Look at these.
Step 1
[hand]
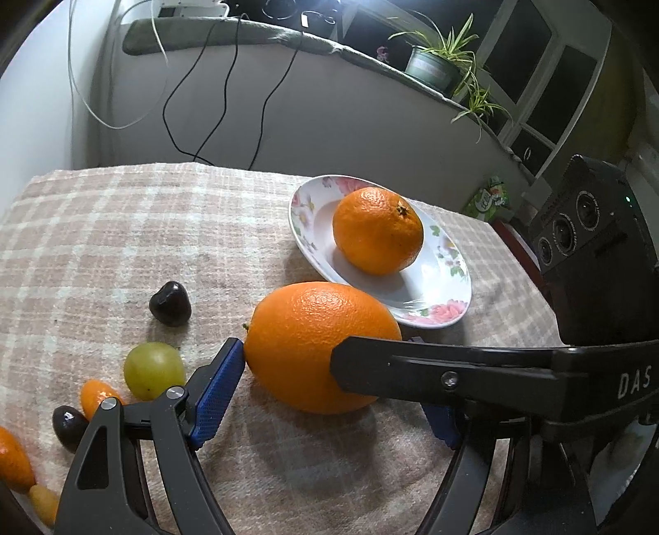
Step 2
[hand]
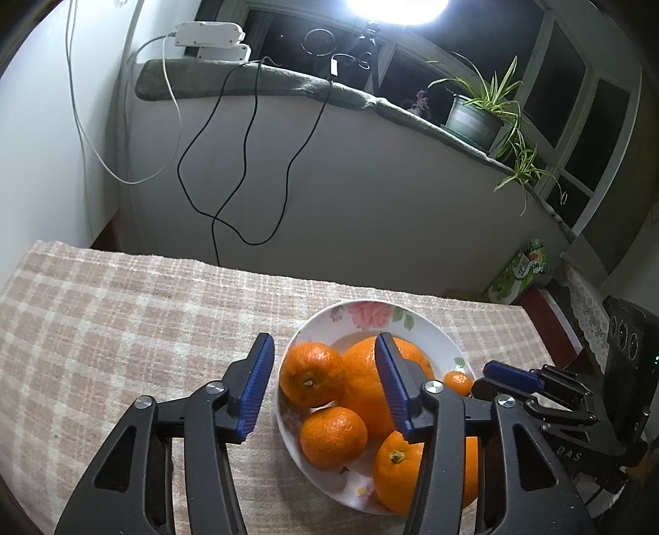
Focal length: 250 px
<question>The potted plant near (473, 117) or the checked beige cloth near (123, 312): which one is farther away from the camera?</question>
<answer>the potted plant</answer>
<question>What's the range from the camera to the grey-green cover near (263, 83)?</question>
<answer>31.5 cm</answer>
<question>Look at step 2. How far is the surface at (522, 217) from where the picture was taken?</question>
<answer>60.7 cm</answer>
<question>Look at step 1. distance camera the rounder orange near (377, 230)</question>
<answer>17.0 cm</answer>
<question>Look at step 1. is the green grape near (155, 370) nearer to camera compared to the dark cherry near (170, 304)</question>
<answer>yes</answer>
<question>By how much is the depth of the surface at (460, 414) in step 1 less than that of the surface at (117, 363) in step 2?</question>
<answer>7.2 cm</answer>
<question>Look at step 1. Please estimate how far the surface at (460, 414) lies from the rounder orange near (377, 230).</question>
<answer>13.0 cm</answer>
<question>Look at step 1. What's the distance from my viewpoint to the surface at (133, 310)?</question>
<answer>12.2 cm</answer>
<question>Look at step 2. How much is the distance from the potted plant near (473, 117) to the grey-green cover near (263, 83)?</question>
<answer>47.9 cm</answer>
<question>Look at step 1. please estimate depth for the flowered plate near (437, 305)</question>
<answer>19.0 cm</answer>
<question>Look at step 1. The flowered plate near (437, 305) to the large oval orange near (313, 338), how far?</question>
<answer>13.7 cm</answer>
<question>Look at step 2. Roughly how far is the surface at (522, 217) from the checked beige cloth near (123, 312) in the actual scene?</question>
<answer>93.5 cm</answer>
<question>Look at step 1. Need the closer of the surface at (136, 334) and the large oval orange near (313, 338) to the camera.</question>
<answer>the large oval orange near (313, 338)</answer>
